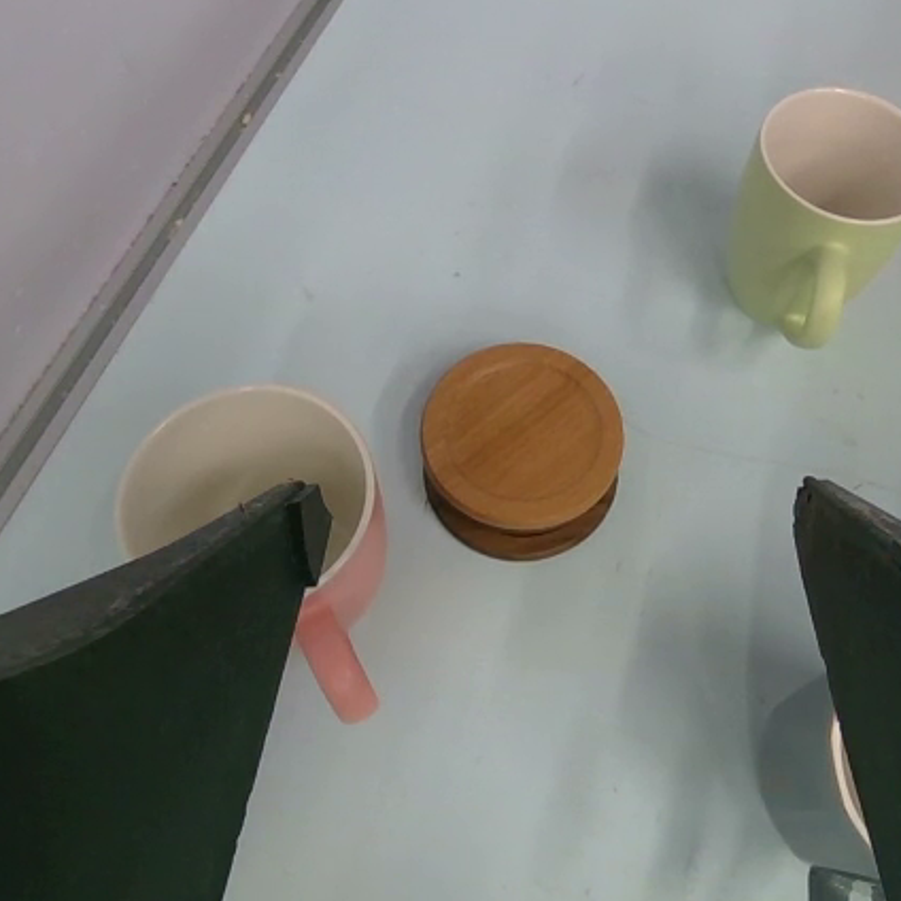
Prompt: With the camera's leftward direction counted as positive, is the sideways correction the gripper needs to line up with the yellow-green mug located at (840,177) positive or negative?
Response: Negative.

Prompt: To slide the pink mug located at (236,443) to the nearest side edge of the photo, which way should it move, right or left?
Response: Left.

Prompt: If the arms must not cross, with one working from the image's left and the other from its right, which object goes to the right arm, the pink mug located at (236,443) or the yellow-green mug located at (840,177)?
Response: The yellow-green mug.

